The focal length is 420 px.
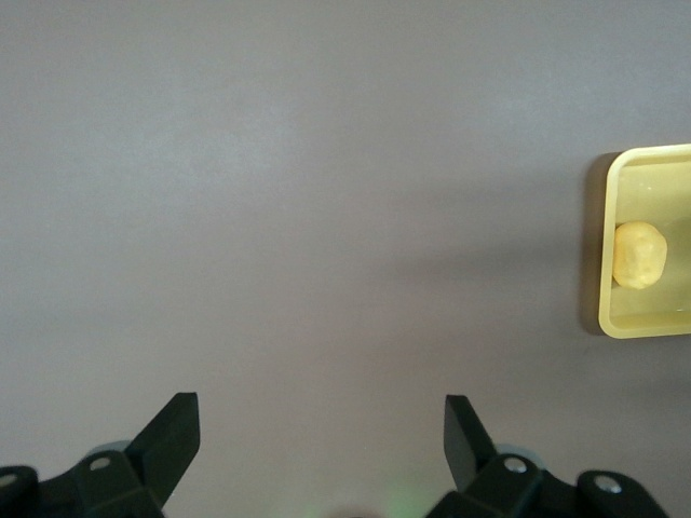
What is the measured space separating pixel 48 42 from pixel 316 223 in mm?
405

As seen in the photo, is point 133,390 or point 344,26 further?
point 133,390

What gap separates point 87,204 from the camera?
1.846 feet

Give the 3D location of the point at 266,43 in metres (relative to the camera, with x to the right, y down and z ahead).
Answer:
(-0.104, -0.276, 0.522)

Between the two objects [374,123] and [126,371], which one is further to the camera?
[126,371]

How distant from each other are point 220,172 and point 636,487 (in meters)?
0.543

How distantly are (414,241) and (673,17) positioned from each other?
0.416 meters

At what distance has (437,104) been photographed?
53.5cm

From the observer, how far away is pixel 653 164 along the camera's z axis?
0.555 m

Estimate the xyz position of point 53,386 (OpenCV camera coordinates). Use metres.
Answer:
(-0.441, 0.184, 0.619)

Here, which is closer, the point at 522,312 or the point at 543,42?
the point at 543,42

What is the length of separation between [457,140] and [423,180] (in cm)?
6.6

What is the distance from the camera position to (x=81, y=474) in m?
0.102

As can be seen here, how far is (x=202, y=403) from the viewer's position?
619mm

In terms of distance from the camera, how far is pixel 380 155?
550 mm

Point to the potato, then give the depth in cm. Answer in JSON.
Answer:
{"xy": [639, 254], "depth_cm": 54.4}

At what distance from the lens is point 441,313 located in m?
0.592

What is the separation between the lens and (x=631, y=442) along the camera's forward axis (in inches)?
24.80
